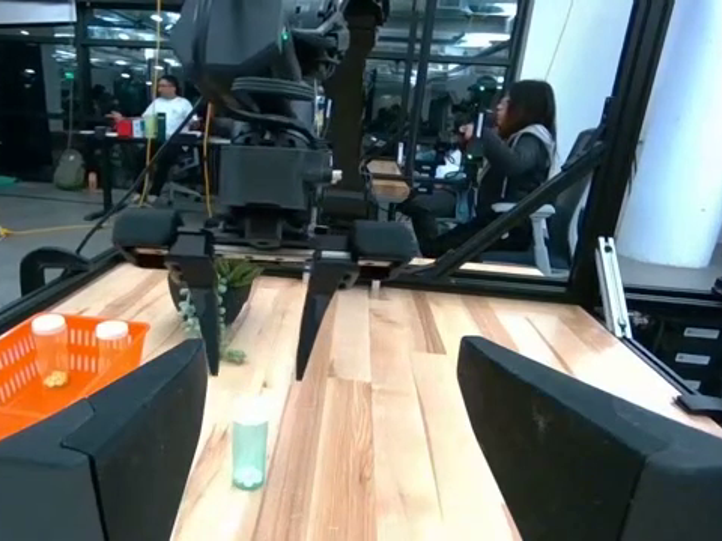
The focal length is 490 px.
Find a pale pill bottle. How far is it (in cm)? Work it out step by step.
Location: (47, 328)
Edges: (49, 314), (49, 373)
Size in pixels = 373 - 314 = 59 px
Actual size ≈ 5.4 cm
Depth = focal length * actual size / size in pixels = 490 * 5.4 / 59 = 44.8 cm
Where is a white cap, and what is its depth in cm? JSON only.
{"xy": [112, 329], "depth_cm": 41.9}
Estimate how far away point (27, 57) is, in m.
3.912
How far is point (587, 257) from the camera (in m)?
0.720
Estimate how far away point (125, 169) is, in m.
4.138
